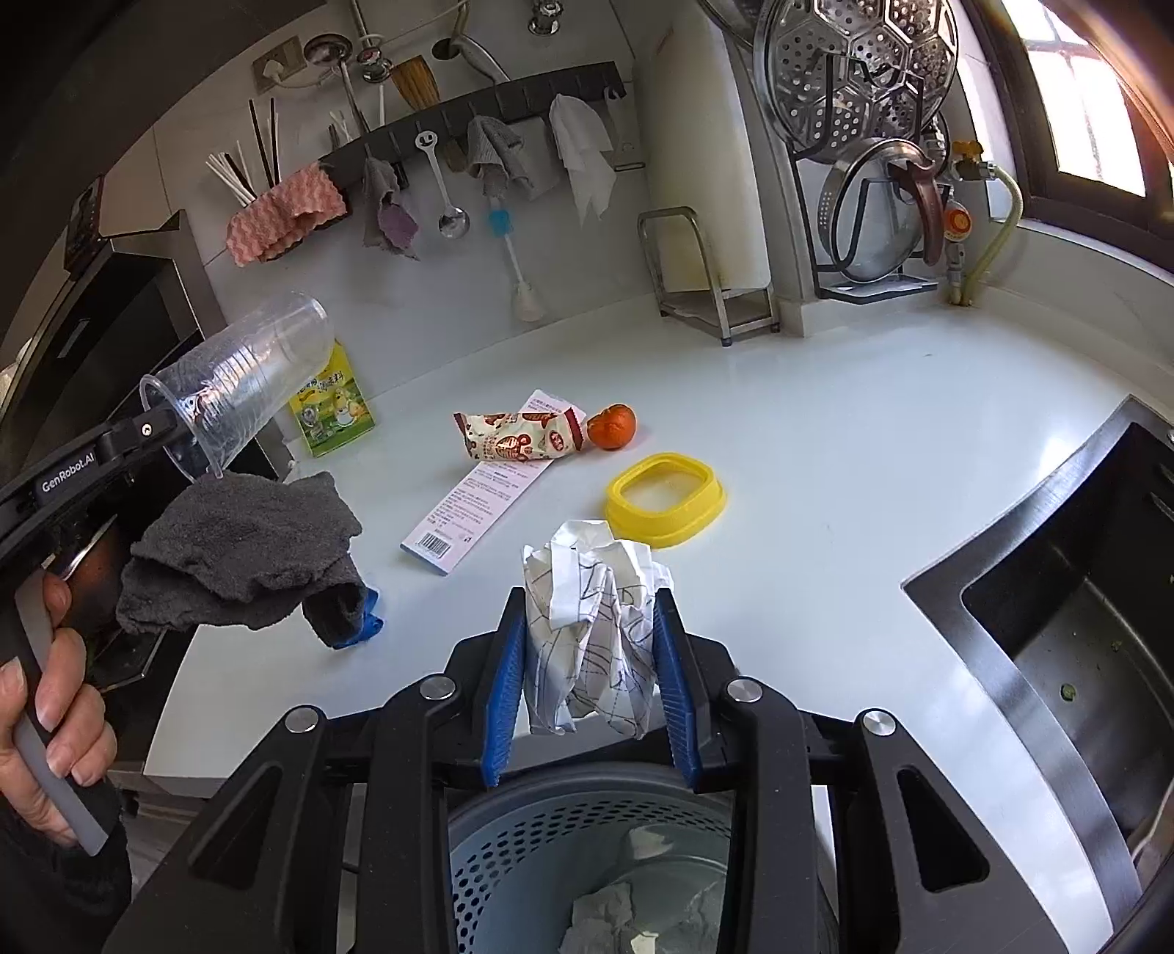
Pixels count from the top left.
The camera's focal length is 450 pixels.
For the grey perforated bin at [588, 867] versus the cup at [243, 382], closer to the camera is the cup.
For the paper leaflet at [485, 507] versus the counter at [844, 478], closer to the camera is the counter.
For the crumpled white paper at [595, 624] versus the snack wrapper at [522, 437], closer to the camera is the crumpled white paper.
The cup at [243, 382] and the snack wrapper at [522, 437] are 23.7 centimeters apart.
